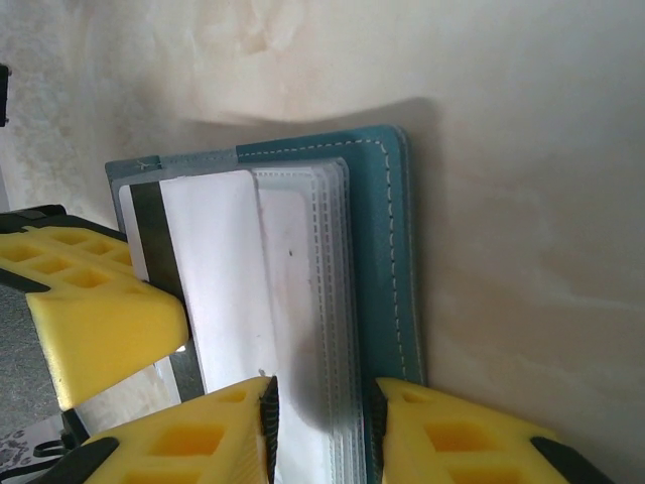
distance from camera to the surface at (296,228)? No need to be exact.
Approx. 0.08 metres.

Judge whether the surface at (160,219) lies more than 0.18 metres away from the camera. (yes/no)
No.

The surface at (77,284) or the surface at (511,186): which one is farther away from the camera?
The surface at (77,284).

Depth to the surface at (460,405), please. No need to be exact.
Approx. 0.07 metres.

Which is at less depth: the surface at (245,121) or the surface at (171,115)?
The surface at (245,121).

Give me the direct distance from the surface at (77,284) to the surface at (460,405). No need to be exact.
Approx. 0.11 metres.

